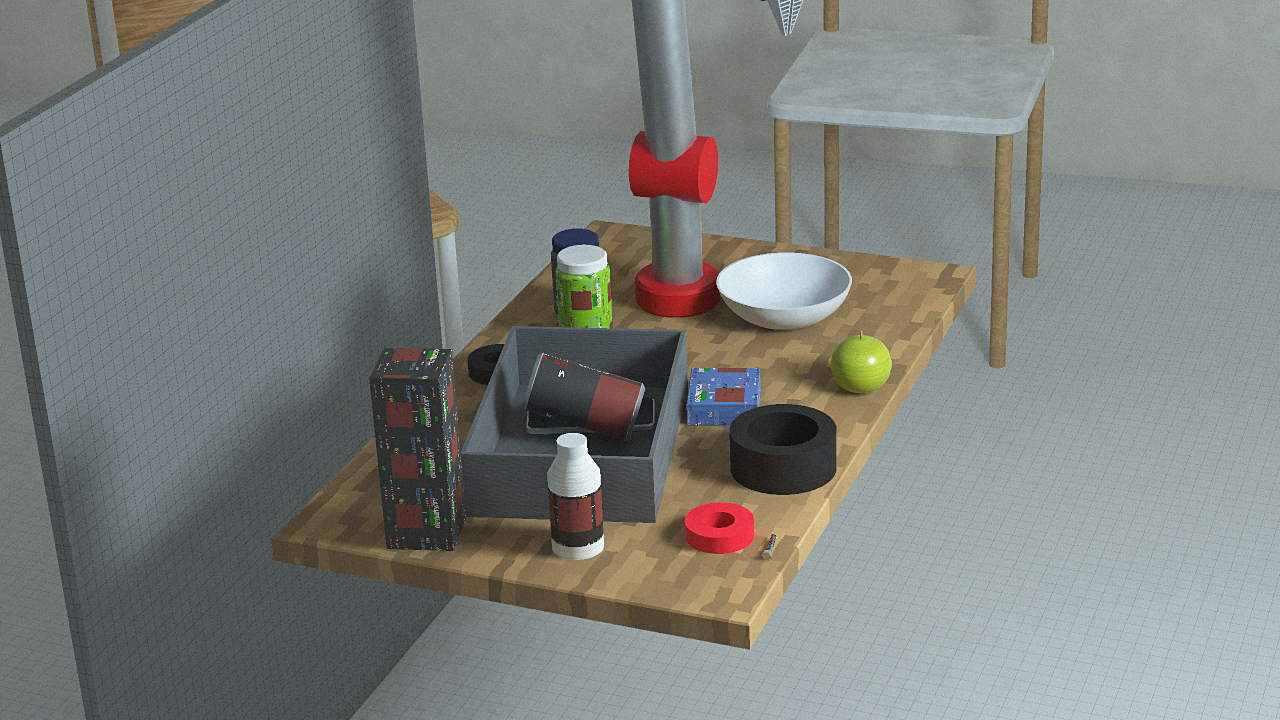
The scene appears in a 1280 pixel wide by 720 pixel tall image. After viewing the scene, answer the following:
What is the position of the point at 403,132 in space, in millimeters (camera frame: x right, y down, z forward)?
(-315, -303, 3134)

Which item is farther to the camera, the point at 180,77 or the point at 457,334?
the point at 457,334

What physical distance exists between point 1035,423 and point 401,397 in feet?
5.961

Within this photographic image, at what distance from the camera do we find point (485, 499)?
2.438 meters

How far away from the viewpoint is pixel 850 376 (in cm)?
263.0

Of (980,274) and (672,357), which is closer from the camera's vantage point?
(672,357)

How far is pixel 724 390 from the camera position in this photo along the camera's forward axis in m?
2.622

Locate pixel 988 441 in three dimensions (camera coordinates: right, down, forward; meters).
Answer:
(0.571, 0.133, 3.849)

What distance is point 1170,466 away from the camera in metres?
3.752

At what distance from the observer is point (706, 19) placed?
4.930 m

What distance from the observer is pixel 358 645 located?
321.5cm

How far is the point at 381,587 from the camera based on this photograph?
10.687 ft

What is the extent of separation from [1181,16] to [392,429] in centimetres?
275.0

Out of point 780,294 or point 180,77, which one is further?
point 780,294

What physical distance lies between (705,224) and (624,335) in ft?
6.711

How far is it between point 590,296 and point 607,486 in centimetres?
40.2

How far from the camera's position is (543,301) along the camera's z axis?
9.559 ft
